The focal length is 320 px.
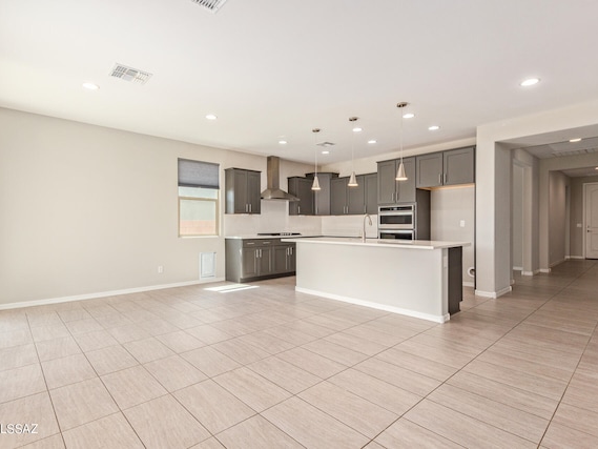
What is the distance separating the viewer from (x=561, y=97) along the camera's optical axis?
4.27 meters

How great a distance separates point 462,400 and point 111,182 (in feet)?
18.8

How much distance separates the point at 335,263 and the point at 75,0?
14.5ft

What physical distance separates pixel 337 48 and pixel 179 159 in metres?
4.34

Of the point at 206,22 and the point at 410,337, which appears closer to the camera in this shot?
the point at 206,22

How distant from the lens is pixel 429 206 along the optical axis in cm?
708

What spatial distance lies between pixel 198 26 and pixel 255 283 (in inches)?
198

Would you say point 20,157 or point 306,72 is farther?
point 20,157

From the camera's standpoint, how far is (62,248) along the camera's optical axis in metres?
4.98

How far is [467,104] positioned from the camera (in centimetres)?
451

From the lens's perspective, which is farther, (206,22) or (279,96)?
(279,96)

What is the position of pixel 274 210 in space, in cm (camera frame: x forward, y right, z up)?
(811, -62, 34)

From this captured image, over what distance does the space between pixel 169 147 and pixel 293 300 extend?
376 centimetres

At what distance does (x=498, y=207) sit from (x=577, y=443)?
4.29 m

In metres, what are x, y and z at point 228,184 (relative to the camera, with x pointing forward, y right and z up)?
(7.01, -1.54, 0.87)

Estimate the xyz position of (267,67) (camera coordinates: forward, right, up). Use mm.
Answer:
(3369, -333, 1629)

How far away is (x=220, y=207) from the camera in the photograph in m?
7.01

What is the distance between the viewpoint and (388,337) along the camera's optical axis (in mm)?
3602

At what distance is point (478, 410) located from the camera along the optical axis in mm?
2208

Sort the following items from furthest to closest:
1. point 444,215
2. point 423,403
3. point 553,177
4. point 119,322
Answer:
point 553,177 → point 444,215 → point 119,322 → point 423,403

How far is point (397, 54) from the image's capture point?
10.3 ft

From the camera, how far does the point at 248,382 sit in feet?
8.35

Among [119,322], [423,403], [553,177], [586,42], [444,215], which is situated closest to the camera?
[423,403]
